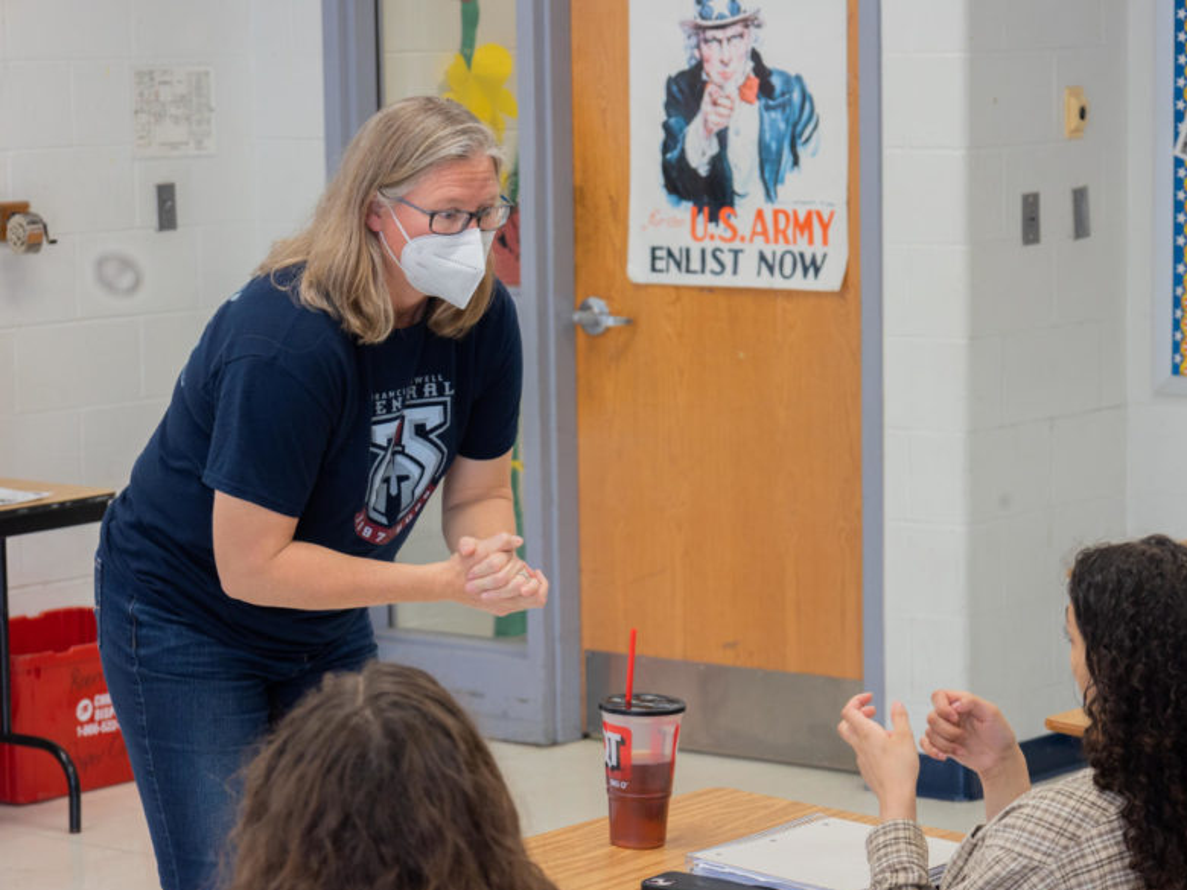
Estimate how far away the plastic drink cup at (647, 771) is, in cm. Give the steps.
Edges: (642, 693), (642, 849)
Physical span ≈ 17.0 cm
Apparent span = 849 - 693 = 156 px
Focal length ≈ 3160 px
Depth = focal length × physical span / apparent span = 3160 × 17.0 / 156 = 344.4 cm
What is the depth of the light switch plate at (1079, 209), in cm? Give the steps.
Edges: (1080, 186), (1082, 239)
Physical span ≈ 11.9 cm
Apparent span = √((1082 - 1080)² + (239 - 186)²) = 53 px
Depth = focal length × physical span / apparent span = 3160 × 11.9 / 53 = 709.5 cm
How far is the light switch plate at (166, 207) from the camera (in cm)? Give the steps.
Edges: (165, 182), (167, 231)
Physical span ≈ 11.9 cm
Apparent span = √((167 - 165)² + (231 - 182)²) = 49 px
Depth = focal length × physical span / apparent span = 3160 × 11.9 / 49 = 767.4 cm
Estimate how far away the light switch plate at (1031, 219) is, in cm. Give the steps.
Edges: (1030, 192), (1030, 246)
Physical span ≈ 11.5 cm
Apparent span = 246 - 192 = 54 px
Depth = focal length × physical span / apparent span = 3160 × 11.5 / 54 = 673.0 cm
